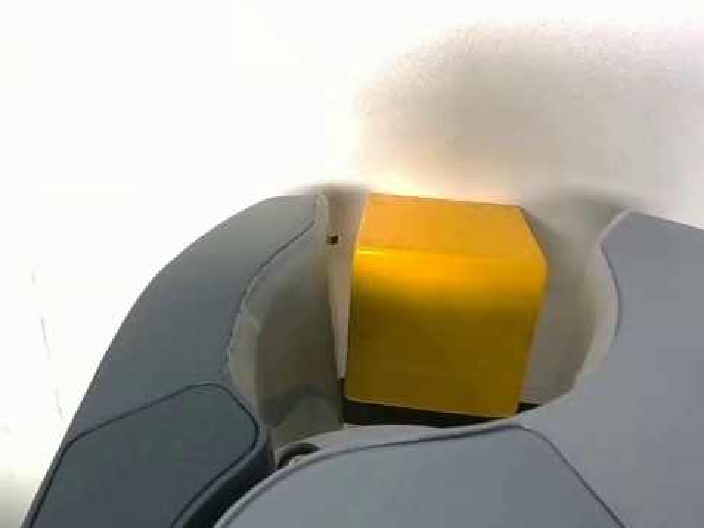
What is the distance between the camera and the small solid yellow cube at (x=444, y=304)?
about 4.7 in

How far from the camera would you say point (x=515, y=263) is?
about 4.6 in

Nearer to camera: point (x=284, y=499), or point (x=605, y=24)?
point (x=284, y=499)

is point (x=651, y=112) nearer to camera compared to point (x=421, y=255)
no

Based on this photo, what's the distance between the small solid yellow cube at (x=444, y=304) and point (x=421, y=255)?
about 0.4 in

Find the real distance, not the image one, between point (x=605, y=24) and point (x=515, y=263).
about 2.5 in

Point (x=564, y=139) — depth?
about 5.8 in

